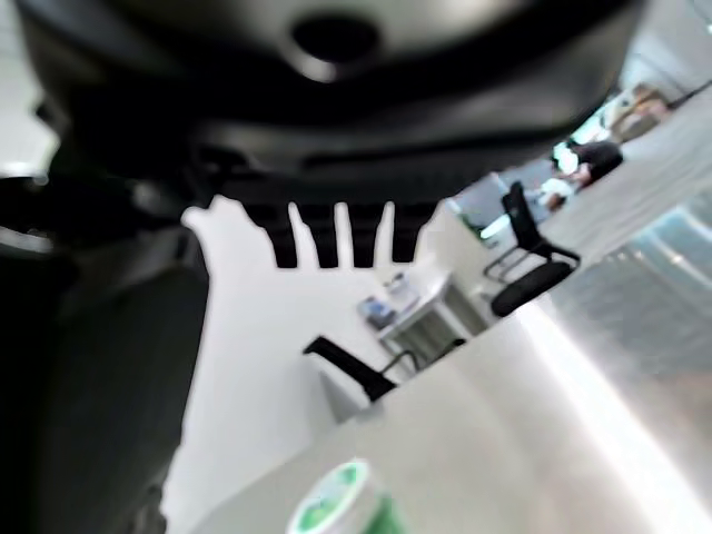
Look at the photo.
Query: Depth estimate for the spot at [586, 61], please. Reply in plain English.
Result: It's about 0.047 metres away.
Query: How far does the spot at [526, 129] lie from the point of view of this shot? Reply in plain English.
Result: 0.054 metres.
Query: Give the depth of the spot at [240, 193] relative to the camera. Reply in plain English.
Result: Its depth is about 0.071 metres.
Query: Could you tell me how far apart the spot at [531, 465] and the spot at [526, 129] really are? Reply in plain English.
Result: Looks like 0.240 metres.
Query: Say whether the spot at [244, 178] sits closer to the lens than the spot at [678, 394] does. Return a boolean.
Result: True
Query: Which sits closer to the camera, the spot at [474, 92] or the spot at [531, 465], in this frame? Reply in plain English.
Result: Should be the spot at [474, 92].
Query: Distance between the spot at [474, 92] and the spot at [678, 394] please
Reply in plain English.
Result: roughly 0.226 metres
